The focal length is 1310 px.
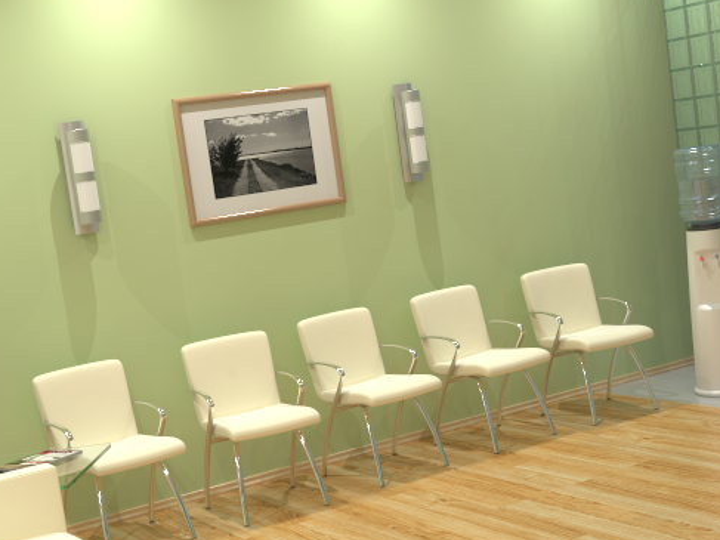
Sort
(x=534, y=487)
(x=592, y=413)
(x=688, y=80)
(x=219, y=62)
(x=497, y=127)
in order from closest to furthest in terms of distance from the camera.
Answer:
(x=534, y=487) → (x=219, y=62) → (x=592, y=413) → (x=497, y=127) → (x=688, y=80)

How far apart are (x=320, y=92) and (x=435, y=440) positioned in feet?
6.83

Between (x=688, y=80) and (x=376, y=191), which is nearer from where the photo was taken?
(x=376, y=191)

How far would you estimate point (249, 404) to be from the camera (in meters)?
7.00

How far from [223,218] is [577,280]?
93.6 inches

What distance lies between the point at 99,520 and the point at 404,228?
2.48 meters

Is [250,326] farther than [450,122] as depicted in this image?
No

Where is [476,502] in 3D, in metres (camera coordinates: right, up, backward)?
(0.57, -1.13, -6.41)

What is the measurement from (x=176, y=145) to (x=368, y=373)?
1.68 m

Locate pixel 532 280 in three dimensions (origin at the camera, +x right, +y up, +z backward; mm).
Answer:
(1062, -65, -8111)

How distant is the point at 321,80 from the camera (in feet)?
24.8

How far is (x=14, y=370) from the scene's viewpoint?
662 cm

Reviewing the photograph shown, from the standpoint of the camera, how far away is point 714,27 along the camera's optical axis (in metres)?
8.54

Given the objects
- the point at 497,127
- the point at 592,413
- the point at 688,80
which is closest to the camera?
the point at 592,413

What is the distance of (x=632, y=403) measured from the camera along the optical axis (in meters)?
8.14

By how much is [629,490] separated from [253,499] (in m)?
2.00

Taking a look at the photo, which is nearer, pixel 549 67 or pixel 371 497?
pixel 371 497

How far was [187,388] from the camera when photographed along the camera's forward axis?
7.12 meters

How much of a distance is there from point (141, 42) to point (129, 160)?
63cm

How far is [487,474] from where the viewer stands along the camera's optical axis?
22.7ft

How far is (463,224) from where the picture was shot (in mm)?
8079

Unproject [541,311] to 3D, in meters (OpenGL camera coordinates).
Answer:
(1.09, -0.25, -7.94)

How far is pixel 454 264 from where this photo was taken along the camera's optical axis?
8.05 m
